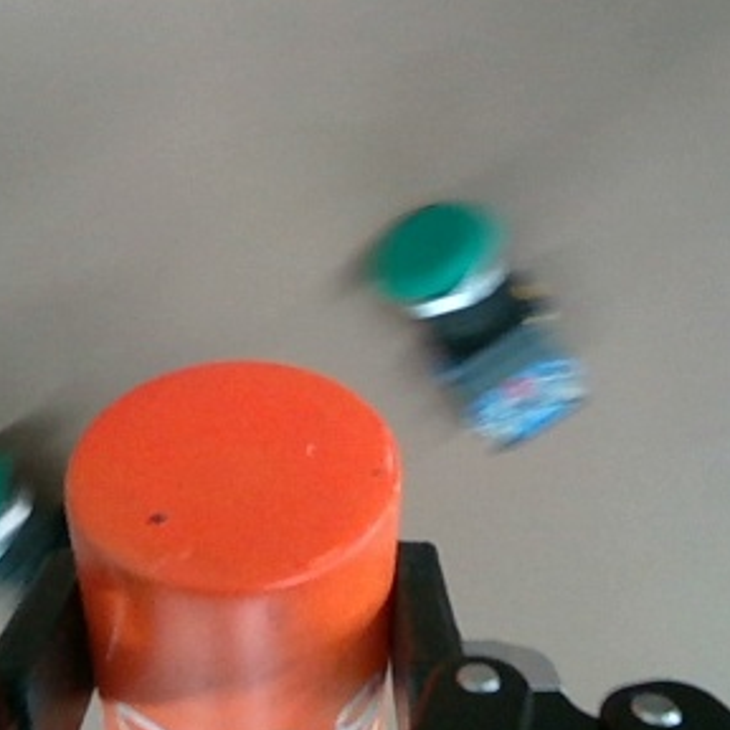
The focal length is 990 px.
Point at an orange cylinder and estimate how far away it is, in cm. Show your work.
Position in the image: (231, 493)
Edge pixels: (82, 593), (389, 593)
Size in pixels = 389 - 82 = 307 px
Actual size ~ 4.0 cm
Depth = focal length * actual size / size in pixels = 990 * 4.0 / 307 = 12.9 cm
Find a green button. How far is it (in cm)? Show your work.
Position in the image: (439, 242)
Edge pixels: (381, 288), (486, 212)
Size in pixels = sqrt((486 - 381)**2 + (288 - 212)**2) = 130 px
Actual size ~ 3.9 cm
Depth = focal length * actual size / size in pixels = 990 * 3.9 / 130 = 29.7 cm
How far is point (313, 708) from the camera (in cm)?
12.5
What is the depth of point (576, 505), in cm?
37.1
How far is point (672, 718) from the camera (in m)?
0.104
